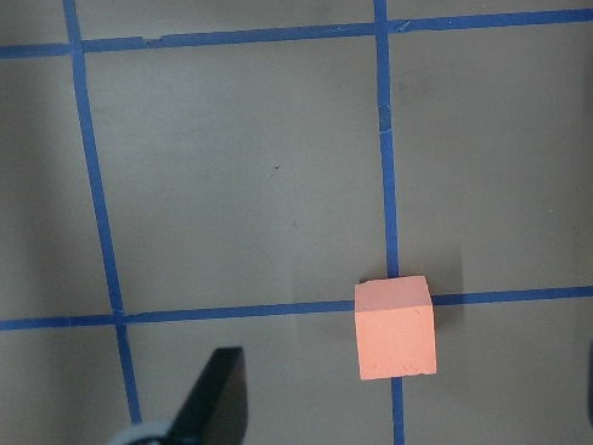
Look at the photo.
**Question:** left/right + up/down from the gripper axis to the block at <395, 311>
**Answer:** 0.5 cm right, then 9.3 cm down

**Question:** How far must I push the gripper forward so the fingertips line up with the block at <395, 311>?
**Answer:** 26.2 cm

